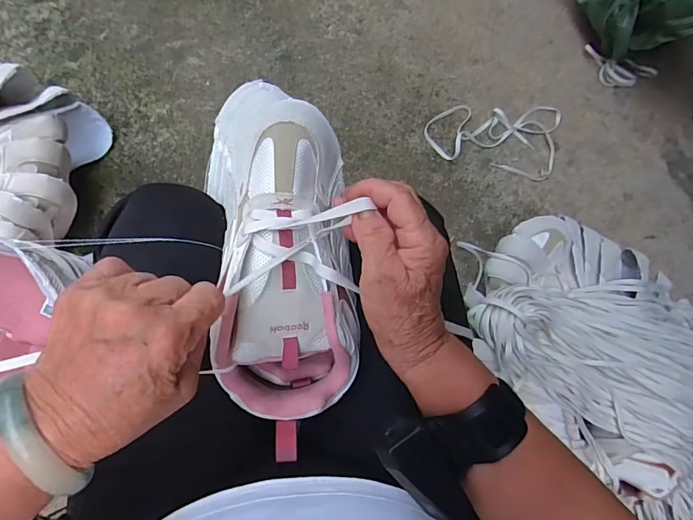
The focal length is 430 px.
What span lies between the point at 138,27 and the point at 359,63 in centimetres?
44.8

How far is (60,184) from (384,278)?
0.614 metres

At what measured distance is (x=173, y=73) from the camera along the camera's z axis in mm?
842

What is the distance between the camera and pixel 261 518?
0.276m

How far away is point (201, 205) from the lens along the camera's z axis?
38.5 cm

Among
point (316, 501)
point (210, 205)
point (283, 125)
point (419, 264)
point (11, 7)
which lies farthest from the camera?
point (11, 7)

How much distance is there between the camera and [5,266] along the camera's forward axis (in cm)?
37.2

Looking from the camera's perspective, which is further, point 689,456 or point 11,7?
point 11,7

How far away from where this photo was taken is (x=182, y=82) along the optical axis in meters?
0.840

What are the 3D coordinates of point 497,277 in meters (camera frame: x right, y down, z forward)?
(0.243, 0.029, 0.689)

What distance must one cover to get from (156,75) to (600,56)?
924 mm

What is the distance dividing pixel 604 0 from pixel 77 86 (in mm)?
1031

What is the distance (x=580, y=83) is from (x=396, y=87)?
39.8 cm

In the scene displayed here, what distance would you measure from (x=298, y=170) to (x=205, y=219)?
0.118m

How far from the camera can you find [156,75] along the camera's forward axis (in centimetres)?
84.0

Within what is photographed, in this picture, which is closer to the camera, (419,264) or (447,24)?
(419,264)

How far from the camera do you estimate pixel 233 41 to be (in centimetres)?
86.5

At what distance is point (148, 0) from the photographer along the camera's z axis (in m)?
0.861

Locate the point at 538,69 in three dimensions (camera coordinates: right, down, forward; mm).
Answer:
(407, -403, 909)

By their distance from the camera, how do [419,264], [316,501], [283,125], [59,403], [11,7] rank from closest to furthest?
[59,403], [419,264], [316,501], [283,125], [11,7]

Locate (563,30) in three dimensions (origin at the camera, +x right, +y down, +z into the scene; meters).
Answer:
(0.472, -0.498, 0.931)

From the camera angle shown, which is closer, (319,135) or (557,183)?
(319,135)

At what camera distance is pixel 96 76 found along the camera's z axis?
32.66 inches
